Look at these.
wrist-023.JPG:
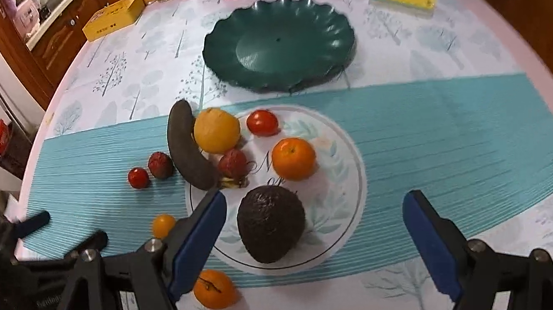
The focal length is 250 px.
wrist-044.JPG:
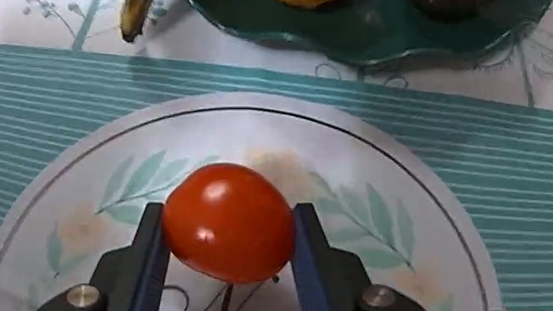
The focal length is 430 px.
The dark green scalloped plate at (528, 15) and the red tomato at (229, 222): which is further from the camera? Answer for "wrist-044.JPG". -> The dark green scalloped plate
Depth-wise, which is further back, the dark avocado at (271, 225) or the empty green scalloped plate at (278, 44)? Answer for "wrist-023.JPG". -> The empty green scalloped plate
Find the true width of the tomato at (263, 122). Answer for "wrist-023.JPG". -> Approximately 3.8cm
